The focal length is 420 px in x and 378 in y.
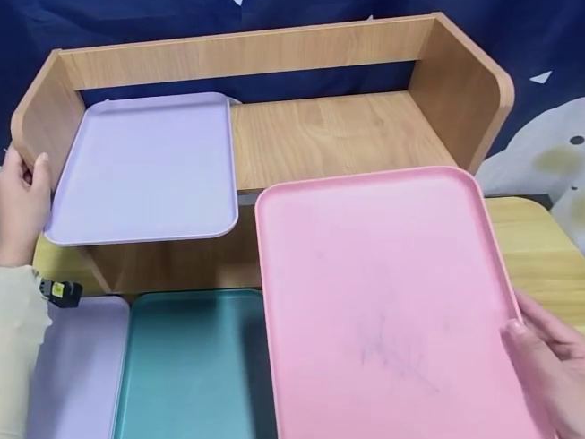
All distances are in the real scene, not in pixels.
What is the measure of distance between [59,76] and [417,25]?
45.8 centimetres

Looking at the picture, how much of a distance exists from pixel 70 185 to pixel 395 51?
45.5cm

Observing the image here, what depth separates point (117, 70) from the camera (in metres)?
0.529

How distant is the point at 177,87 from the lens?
58.3cm

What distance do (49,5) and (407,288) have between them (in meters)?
0.549

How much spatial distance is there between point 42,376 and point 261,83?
56.5cm

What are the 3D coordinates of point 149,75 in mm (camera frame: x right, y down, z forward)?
(-194, -220, 543)

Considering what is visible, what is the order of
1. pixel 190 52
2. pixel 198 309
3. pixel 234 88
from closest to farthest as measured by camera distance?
pixel 190 52
pixel 234 88
pixel 198 309

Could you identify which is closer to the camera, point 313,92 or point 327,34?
point 327,34

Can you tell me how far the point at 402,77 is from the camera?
2.069ft

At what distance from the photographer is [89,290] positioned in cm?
68.8

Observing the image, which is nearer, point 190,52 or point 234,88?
point 190,52

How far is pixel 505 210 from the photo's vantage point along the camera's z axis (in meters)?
0.828

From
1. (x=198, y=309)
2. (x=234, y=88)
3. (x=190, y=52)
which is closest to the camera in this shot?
(x=190, y=52)

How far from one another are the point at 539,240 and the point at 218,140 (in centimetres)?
55.2

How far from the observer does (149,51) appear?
51.2 centimetres

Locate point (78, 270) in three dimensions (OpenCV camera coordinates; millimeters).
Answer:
(-389, 106, 715)

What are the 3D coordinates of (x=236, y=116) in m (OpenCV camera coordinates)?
(-0.080, -0.165, 0.598)

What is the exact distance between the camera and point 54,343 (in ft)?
1.931

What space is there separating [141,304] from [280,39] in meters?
0.484

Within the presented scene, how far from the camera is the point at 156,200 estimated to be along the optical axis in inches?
18.11

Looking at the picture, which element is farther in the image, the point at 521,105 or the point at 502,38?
the point at 521,105

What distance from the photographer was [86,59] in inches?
19.93
